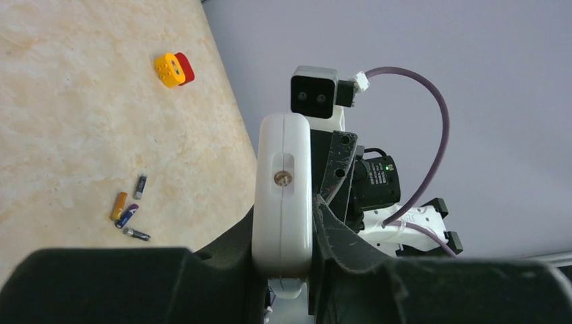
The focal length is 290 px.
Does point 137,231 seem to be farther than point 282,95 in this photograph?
No

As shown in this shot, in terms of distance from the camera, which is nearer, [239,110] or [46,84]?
[46,84]

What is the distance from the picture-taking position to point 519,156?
0.746m

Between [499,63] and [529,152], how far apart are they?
23.8cm

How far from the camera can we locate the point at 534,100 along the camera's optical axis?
2.341ft

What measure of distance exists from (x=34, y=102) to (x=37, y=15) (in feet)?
0.437

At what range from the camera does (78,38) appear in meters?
0.440

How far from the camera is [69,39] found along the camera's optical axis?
1.398 feet

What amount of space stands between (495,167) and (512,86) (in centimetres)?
21.0

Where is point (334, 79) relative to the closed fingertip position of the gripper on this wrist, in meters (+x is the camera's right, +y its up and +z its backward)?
(0.038, 0.092, -0.108)

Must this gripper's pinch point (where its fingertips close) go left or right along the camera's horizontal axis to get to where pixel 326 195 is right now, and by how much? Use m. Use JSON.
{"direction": "right", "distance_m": 0.027}

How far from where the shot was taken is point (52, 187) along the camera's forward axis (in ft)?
1.148

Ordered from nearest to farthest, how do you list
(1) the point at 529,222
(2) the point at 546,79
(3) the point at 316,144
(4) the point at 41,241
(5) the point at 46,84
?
(3) the point at 316,144
(4) the point at 41,241
(5) the point at 46,84
(2) the point at 546,79
(1) the point at 529,222

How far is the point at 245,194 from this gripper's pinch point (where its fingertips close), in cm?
63.6

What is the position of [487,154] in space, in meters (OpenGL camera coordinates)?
(0.520, 0.021, -0.765)

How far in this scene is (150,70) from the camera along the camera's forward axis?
0.568 m

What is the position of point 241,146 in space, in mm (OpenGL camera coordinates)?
(-140, 45, -822)

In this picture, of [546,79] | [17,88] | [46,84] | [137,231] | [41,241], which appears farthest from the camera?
[546,79]

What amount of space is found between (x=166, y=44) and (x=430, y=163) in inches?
28.86

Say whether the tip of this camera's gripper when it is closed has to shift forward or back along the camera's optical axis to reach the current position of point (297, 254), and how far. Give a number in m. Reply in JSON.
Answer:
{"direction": "back", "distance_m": 0.066}

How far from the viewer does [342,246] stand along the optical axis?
8.4cm

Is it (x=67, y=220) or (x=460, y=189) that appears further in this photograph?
(x=460, y=189)

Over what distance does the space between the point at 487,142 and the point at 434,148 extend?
0.425 ft

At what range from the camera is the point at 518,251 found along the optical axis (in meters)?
0.790

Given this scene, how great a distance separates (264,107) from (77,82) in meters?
0.545

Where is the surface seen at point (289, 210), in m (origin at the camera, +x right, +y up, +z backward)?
(0.000, -0.015, -0.088)

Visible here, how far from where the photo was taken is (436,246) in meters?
0.459
